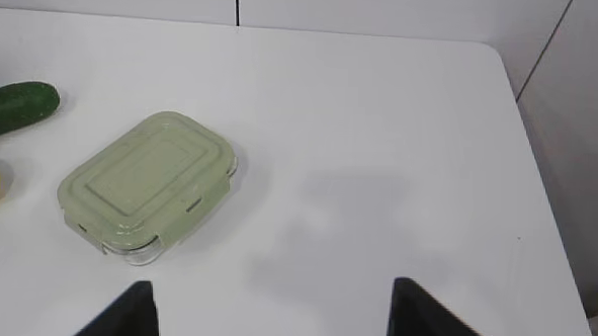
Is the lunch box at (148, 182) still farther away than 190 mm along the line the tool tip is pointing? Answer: Yes.
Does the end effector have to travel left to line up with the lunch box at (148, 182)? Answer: Yes.
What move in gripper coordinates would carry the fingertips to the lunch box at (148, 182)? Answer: Left 98 mm, then down 79 mm, then forward 291 mm.
